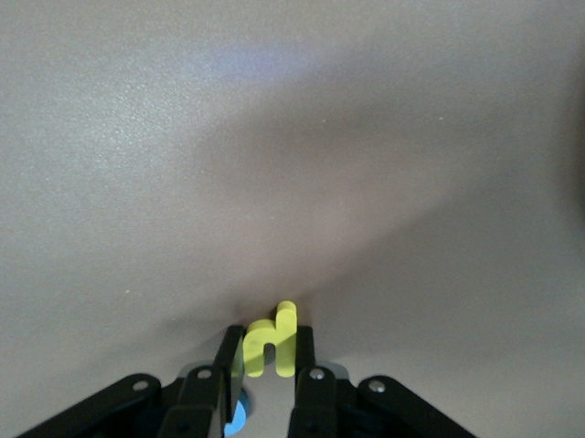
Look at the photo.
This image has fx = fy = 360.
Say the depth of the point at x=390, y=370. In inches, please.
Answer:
6 in
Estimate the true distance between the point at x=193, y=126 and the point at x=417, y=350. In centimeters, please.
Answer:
14 cm
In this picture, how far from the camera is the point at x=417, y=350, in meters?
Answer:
0.16 m
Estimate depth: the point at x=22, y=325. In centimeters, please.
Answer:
15 cm
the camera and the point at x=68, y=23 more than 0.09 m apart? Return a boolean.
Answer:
true
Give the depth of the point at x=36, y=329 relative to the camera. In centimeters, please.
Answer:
16 cm
